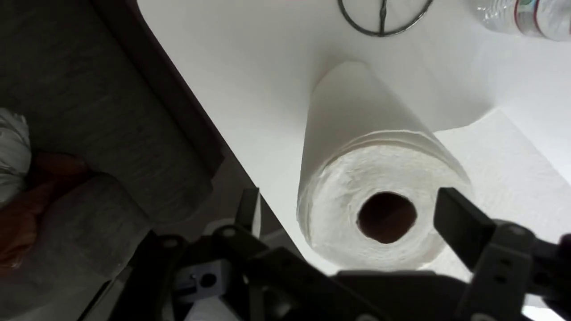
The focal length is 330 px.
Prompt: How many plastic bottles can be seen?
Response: There is one plastic bottle, partly in view.

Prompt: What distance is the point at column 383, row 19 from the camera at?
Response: 0.435 m

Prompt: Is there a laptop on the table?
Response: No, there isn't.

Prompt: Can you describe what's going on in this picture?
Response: A roll of white paper towels lies on its side on a white table, with black gripper parts in the foreground. Part of a clear plastic bottle and a dark wire ring are at the top edge. To the left, beyond the table, is a dim area with dark grey upholstery and some orange and pale fabric or bags.

